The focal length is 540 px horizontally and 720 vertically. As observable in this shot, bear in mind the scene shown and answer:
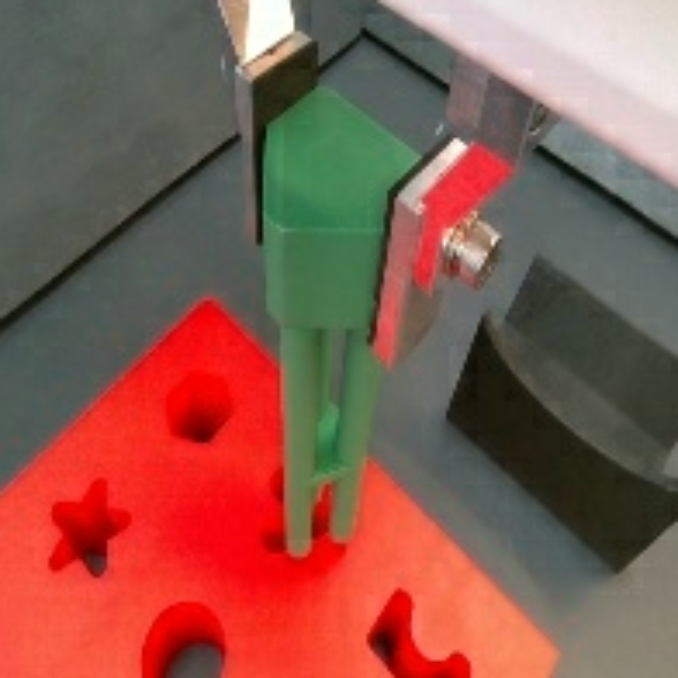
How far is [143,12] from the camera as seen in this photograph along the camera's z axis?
15.82 inches

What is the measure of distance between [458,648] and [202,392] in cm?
16.3

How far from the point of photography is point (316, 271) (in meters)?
0.128

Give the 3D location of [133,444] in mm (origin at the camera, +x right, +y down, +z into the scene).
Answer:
(-103, 40, 263)

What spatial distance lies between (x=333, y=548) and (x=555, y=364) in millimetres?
200

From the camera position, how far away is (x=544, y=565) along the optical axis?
0.309 meters

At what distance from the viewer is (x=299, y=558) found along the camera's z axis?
24.4 centimetres

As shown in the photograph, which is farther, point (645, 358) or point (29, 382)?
point (645, 358)

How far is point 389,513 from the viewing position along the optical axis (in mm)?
260

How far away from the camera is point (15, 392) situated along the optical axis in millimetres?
325

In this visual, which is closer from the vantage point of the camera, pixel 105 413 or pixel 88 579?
pixel 88 579

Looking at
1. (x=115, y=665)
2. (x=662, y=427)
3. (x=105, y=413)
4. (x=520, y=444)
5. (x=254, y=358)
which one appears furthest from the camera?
(x=662, y=427)

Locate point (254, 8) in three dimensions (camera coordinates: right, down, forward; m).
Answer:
(-0.020, -0.057, 0.127)

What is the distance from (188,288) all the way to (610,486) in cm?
27.6

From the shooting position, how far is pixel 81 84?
37.3cm

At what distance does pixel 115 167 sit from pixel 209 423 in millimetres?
175

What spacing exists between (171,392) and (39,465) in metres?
0.069

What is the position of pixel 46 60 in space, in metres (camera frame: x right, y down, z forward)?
(-0.198, -0.142, 0.359)

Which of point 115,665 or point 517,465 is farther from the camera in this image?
point 517,465

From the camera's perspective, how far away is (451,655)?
0.233 m

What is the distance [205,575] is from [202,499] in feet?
0.093

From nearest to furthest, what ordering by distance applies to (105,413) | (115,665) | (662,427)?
(115,665), (105,413), (662,427)

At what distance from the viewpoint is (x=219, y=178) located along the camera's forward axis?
43.7 centimetres
